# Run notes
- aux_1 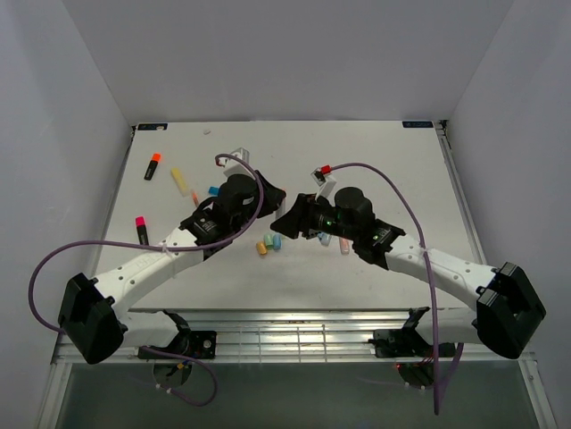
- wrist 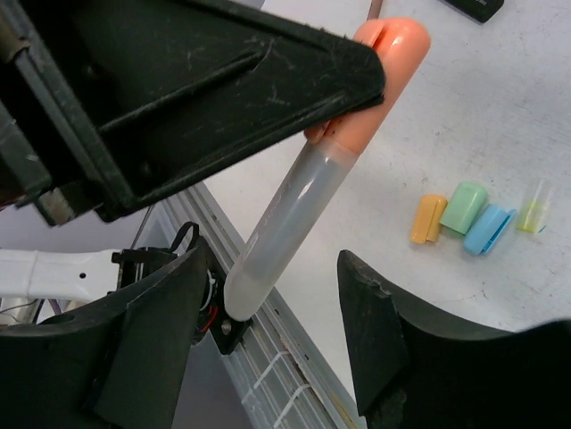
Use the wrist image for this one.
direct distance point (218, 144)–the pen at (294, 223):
0.034 m
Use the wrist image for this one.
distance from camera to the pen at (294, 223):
0.112 m
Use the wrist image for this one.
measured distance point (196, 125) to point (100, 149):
0.026 m
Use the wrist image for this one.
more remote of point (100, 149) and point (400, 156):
point (400, 156)
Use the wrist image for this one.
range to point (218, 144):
0.100 m
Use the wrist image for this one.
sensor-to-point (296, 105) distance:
0.097 m
